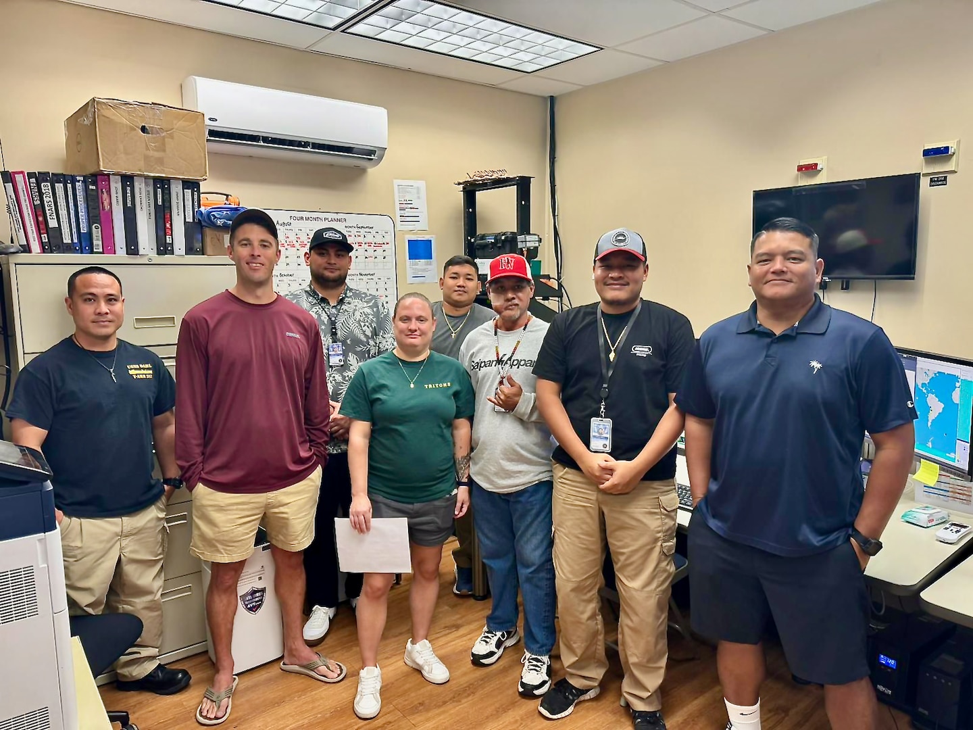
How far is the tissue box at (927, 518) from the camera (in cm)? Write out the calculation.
Opposite edges: (901, 517), (949, 517)
Physical span ~ 16.7 cm
Apparent span = 949 - 901 = 48 px
Focal length ~ 630 px
Distance from the camera = focal length * physical span / apparent span = 630 * 16.7 / 48 = 219.2 cm
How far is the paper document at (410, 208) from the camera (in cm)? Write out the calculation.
Opposite edges: (409, 180), (412, 231)
Physical span ~ 35.2 cm
Apparent span = sqrt((412 - 409)**2 + (231 - 180)**2) = 51 px
Distance from the camera = focal length * physical span / apparent span = 630 * 35.2 / 51 = 434.8 cm
